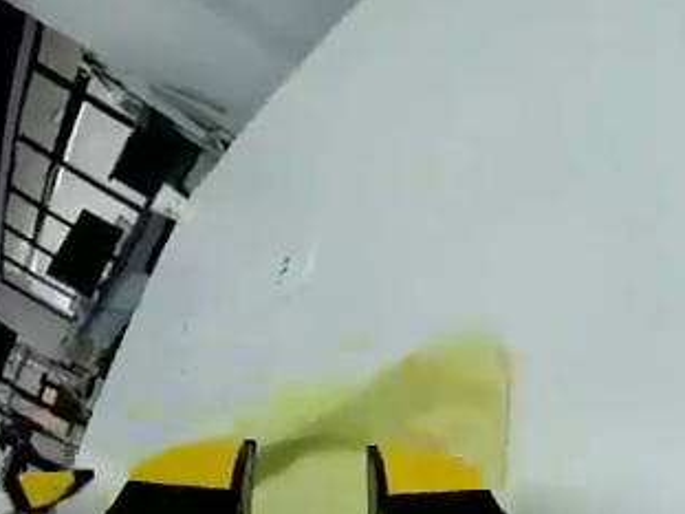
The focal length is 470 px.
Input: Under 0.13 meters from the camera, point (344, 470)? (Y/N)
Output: N
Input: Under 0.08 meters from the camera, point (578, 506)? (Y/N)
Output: N
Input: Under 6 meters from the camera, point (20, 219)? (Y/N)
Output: Y
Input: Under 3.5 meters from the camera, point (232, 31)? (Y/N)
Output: Y
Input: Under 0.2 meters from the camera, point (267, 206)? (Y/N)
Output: N
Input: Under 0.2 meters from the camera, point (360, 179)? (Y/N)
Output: N
